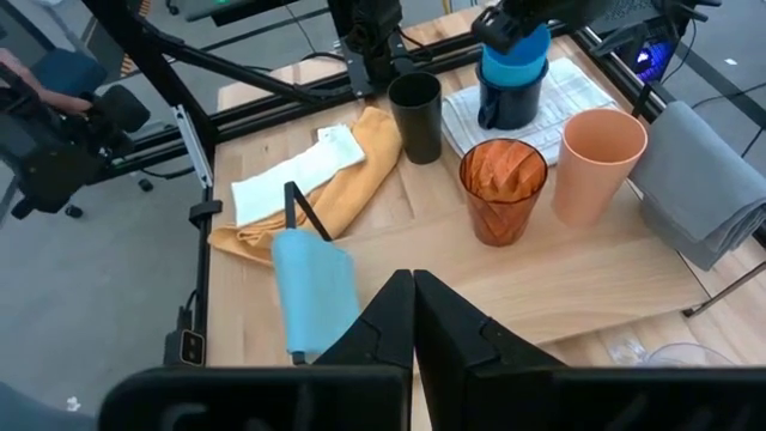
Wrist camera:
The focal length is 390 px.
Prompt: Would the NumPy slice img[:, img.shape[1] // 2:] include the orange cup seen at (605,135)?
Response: Yes

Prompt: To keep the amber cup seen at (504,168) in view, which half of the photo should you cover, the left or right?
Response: Left

